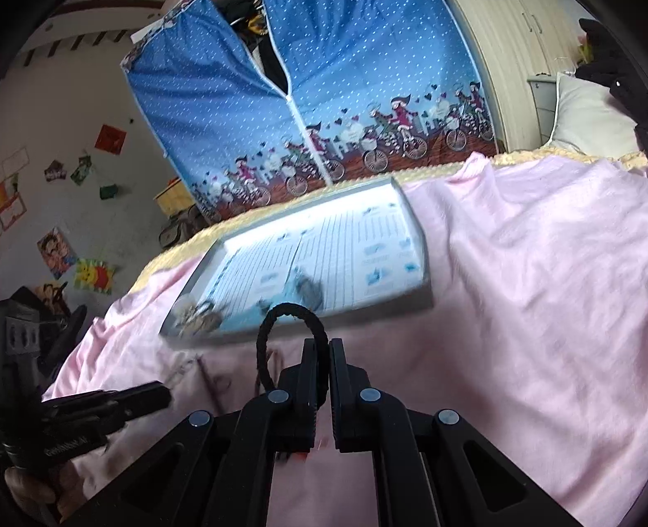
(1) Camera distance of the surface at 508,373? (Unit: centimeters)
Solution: 11.8 centimeters
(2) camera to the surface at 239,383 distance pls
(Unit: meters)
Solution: 0.212 meters
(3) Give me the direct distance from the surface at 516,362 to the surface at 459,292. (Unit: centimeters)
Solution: 8.5 centimeters
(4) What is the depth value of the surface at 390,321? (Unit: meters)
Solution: 0.204 meters
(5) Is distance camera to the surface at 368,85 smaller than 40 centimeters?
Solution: no
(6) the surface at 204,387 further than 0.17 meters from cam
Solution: yes
